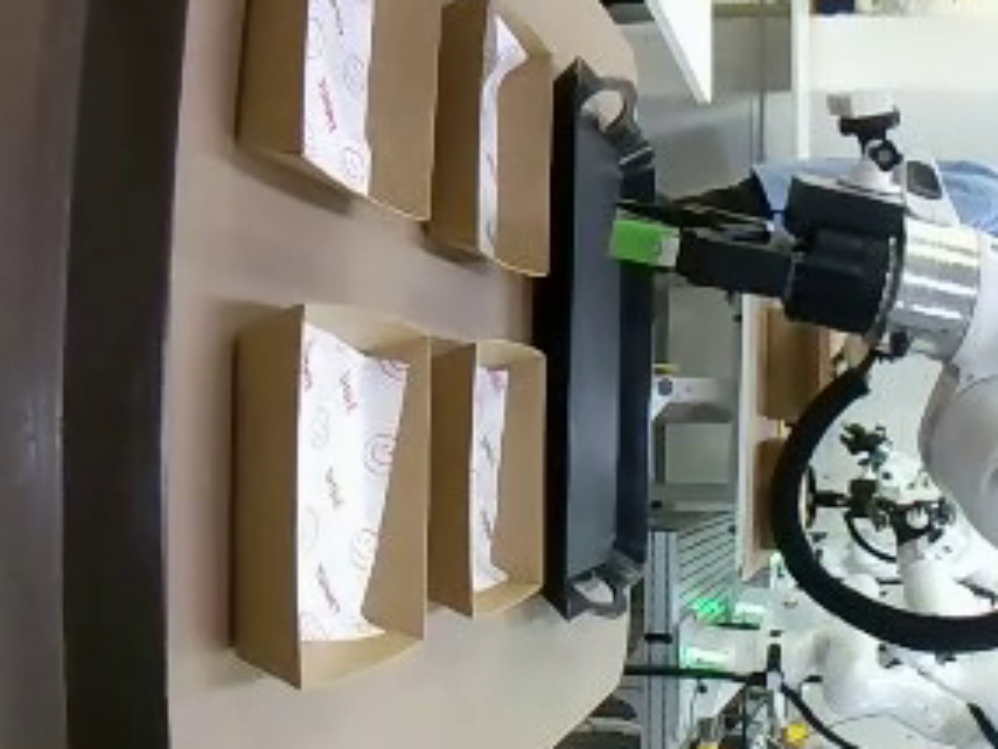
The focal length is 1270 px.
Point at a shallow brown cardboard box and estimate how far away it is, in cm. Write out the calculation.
Pixel: (520, 537)
Endpoints: (488, 344), (488, 614)
Apparent span = 614 − 344 = 270 px
Real span ≈ 15.2 cm
Depth = focal length × real span / apparent span = 1270 × 15.2 / 270 = 71.5 cm
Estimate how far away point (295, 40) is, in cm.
43.9
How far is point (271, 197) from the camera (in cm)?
47.3
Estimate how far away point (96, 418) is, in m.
0.353
